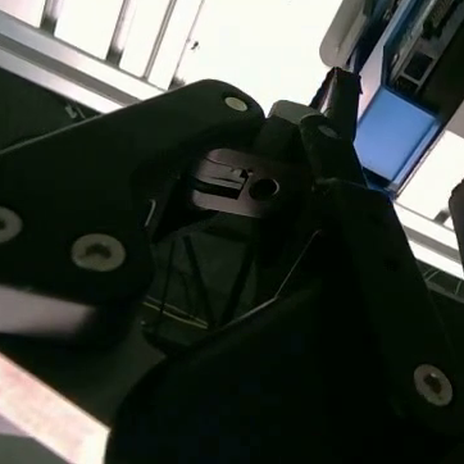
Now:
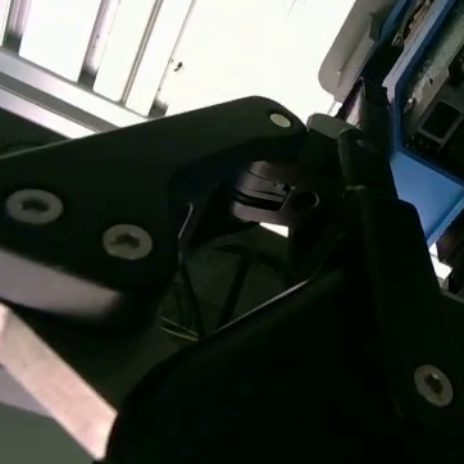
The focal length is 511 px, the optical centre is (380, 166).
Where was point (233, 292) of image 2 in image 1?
[240, 281]
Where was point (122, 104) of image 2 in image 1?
[145, 79]
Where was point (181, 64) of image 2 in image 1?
[197, 43]
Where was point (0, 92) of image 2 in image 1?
[36, 70]
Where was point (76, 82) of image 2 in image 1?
[104, 60]
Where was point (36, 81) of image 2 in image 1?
[69, 59]
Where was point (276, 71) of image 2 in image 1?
[281, 48]
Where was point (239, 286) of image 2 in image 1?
[245, 275]
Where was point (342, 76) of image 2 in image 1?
[340, 51]
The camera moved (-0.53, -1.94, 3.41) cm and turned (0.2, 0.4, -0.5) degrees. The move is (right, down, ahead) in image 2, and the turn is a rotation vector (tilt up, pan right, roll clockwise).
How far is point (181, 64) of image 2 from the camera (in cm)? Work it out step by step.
Same point in image 1: (197, 43)
Lens distortion: small
With the camera's turn undone = (197, 43) rotated by (-0.2, -0.4, 0.5) degrees = (194, 43)
Shift in y = 43 − 64 = -21 px
Pixels from centre = 43 − 166 = -123 px
Depth = (focal length × move down − pixels from centre × move ahead) / shift = (511 × (-1.94) − (-123) × 3.41) / (-21) = (-991.34 − (-419.43)) / (-21) = -571.91 / (-21) = 27.2 cm
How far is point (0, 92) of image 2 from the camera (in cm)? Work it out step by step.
Same point in image 1: (36, 70)
Lens distortion: too large to triangulate
Depth ≈ 27.6 cm
